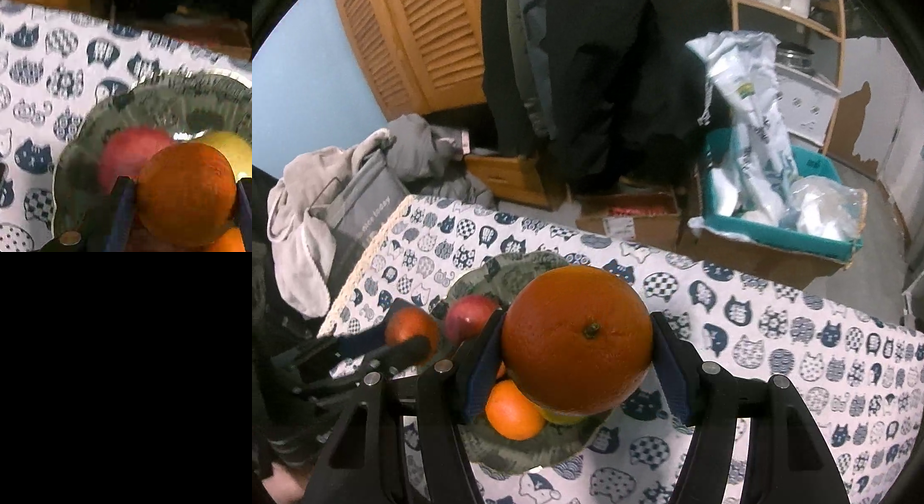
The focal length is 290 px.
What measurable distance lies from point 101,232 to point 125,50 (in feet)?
0.843

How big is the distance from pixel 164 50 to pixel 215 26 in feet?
1.481

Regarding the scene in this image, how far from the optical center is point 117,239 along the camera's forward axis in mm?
87

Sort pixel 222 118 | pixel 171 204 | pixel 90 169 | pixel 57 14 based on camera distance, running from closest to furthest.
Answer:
1. pixel 171 204
2. pixel 90 169
3. pixel 222 118
4. pixel 57 14

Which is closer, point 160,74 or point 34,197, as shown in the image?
point 34,197

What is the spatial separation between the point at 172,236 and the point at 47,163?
0.626ft

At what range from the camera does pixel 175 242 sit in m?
0.112

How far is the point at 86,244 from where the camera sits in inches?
3.10

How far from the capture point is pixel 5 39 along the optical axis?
32.6cm

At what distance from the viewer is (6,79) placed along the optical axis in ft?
1.005

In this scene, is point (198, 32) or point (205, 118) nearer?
point (205, 118)

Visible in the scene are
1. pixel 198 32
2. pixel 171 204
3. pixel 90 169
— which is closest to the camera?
pixel 171 204

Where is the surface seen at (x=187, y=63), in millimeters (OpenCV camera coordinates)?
(68, -70, 309)

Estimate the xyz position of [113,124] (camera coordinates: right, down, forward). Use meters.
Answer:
(-0.013, -0.002, 0.288)

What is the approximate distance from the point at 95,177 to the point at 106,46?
0.144 metres

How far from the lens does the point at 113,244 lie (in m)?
0.082

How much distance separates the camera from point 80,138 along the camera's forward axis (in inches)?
9.57

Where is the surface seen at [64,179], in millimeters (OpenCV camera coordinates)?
(-50, 43, 224)

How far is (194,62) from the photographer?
309mm

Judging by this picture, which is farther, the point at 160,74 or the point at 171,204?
the point at 160,74

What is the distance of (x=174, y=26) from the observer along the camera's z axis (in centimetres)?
71.4

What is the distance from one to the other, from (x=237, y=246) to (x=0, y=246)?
20.2cm

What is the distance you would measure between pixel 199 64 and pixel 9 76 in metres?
0.217
